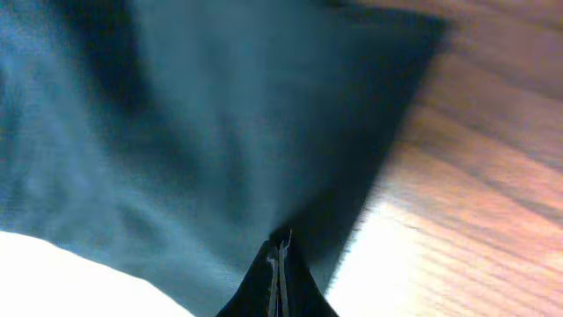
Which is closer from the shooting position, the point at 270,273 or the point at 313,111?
the point at 270,273

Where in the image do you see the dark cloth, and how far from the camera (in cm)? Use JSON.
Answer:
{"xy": [221, 115], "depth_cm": 12.1}

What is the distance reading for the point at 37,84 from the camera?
14.7cm

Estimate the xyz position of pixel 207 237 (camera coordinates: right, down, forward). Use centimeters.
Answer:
(-3.6, 4.0, 14.3)

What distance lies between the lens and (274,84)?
11.0 cm

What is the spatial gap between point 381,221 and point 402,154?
2.9 cm

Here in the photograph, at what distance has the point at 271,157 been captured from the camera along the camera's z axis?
0.119 meters

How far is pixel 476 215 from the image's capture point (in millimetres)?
104

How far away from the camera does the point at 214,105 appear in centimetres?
12.0

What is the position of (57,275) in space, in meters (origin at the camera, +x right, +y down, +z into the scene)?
(-0.156, 0.083, 0.199)

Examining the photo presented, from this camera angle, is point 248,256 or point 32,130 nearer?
point 248,256

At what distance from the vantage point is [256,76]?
0.110 meters

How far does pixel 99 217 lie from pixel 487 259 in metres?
0.192

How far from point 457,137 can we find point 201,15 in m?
0.103

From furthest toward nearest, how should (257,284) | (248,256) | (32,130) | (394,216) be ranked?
1. (32,130)
2. (248,256)
3. (394,216)
4. (257,284)

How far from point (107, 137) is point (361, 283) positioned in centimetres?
14.0

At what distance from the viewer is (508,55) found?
0.089 meters

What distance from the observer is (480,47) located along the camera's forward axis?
9.0 cm
